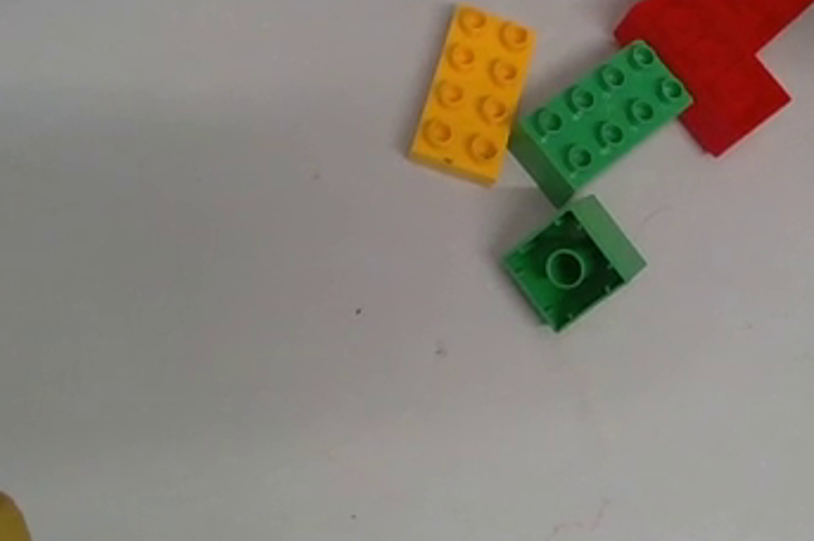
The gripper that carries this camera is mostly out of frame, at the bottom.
Tell me the gap between the fingertips and the long green brick at 601,119. Roughly is fine.
around 250 millimeters

Would lining up on the small green brick at 570,264 mean heading right?
yep

What is the distance between the camera and the orange brick at 473,93? Roughly is fine.
around 332 millimeters

How far do I shift left or right to line up with the orange brick at 473,93? Roughly is fine.
left 6 millimeters

How far is the small green brick at 570,264 in front of your fingers, counting only the direction they point? Roughly is fine.
around 203 millimeters

